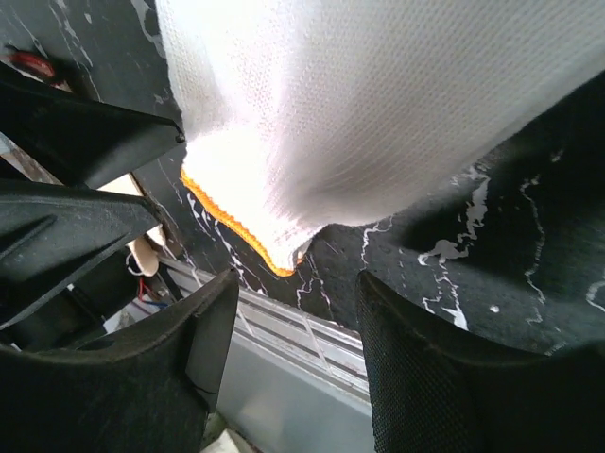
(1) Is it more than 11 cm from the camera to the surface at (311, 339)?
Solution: yes
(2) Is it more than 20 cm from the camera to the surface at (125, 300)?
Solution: yes
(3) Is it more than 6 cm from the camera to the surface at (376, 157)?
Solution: yes
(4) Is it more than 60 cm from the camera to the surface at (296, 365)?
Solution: no
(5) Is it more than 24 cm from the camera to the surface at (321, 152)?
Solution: no
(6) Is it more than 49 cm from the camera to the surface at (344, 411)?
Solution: no
